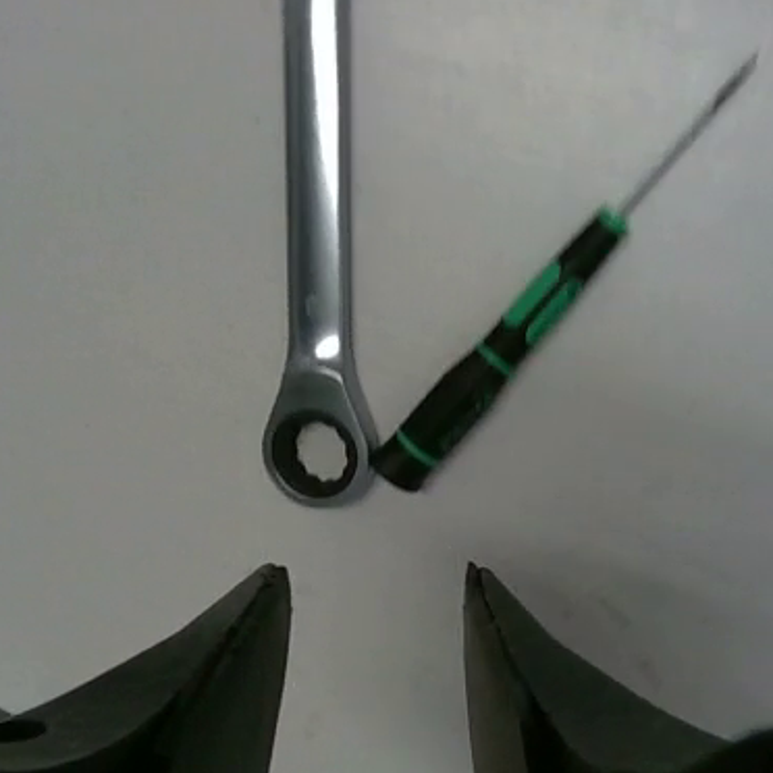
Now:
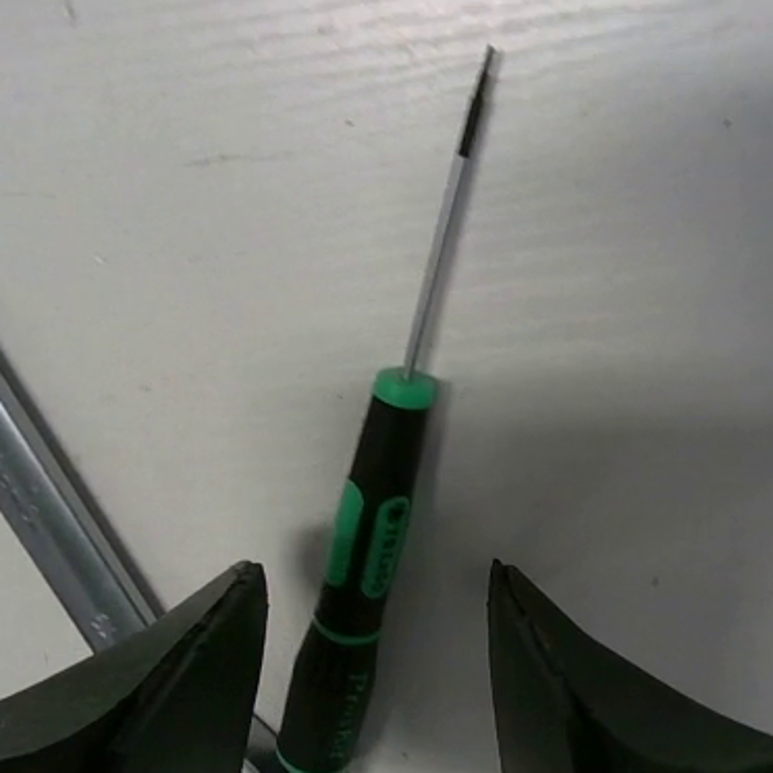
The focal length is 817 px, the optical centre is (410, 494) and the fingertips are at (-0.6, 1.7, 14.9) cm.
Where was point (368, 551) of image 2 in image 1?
[542, 310]
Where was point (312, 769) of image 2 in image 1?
[422, 449]
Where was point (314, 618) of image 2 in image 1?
[481, 341]
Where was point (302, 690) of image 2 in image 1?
[441, 392]
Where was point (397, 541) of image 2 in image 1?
[561, 312]
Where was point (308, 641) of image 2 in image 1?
[465, 356]
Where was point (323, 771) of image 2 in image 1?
[430, 454]
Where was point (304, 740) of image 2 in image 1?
[426, 425]
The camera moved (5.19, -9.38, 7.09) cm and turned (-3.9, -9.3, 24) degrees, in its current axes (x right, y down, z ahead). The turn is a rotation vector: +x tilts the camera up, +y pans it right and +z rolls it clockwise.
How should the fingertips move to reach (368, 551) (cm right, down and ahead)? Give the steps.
Match in image 1: (542, 310)
Lens distortion: small
With the camera's turn undone = (542, 310) rotated by (3.9, 9.3, -24) degrees = (579, 177)
Disparity in y = 177 - 551 = -374 px
Pixels from centre = 177 - 494 = -317 px
Depth = (focal length · move down - pixels from centre · move ahead) / disparity = (817 · (-9.38) - (-317) · 7.09) / (-374) = (-7663.46 - (-2247.53)) / (-374) = -5415.93 / (-374) = 14.5 cm
Right of the camera = (x - centre x) · depth / focal length = (368 - 410) · 14.5 / 817 = -0.7 cm
Down from the camera = (y - centre y) · depth / focal length = (551 - 494) · 14.5 / 817 = 1.0 cm
Offset = (right, down, depth) - fingertips = (-0.7, 1.0, 14.5) - (-0.6, 1.7, 14.9) = (-0.1, -0.7, -0.4) cm
Between the fingers? yes
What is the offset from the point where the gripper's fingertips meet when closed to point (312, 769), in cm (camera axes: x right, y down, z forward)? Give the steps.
Match in image 1: (422, 449)
Lens distortion: small
With the camera's turn undone = (422, 449) rotated by (3.9, 9.3, -24) degrees = (521, 365)
Disparity in y = 365 - 769 = -404 px
Pixels from centre = 365 - 494 = -129 px
Depth = (focal length · move down - pixels from centre · move ahead) / disparity = (817 · (-9.38) - (-129) · 7.09) / (-404) = (-7663.46 - (-914.61)) / (-404) = -6748.85 / (-404) = 16.7 cm
Right of the camera = (x - centre x) · depth / focal length = (312 - 410) · 16.7 / 817 = -2.0 cm
Down from the camera = (y - centre y) · depth / focal length = (769 - 494) · 16.7 / 817 = 5.6 cm
Offset = (right, down, depth) - fingertips = (-2.0, 5.6, 16.7) - (-0.6, 1.7, 14.9) = (-1.4, 3.9, 1.8) cm
Between the fingers? no
